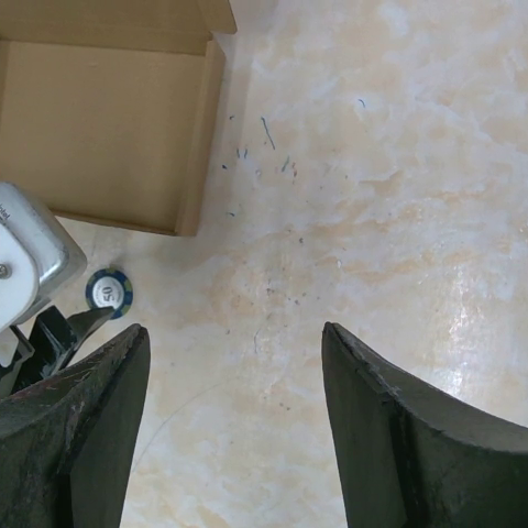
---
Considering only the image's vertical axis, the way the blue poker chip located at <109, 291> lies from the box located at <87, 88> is down.
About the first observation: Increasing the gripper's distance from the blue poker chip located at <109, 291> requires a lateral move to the right.
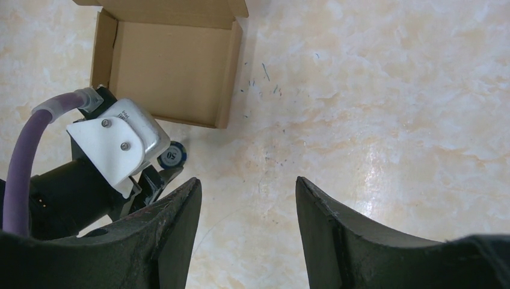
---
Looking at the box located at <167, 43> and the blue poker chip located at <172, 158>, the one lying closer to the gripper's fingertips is the blue poker chip.
